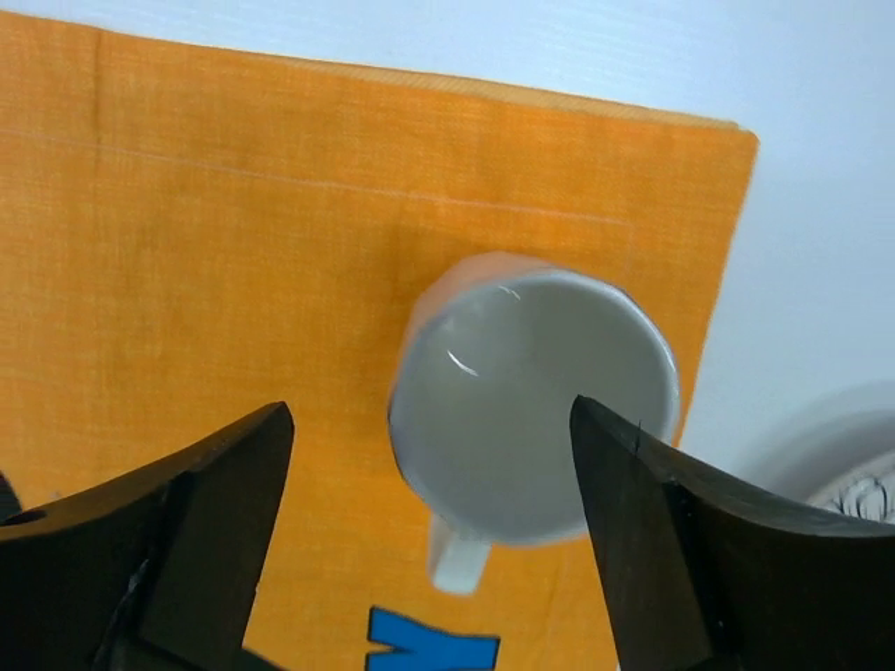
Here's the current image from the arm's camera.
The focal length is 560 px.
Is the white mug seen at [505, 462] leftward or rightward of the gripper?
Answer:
right
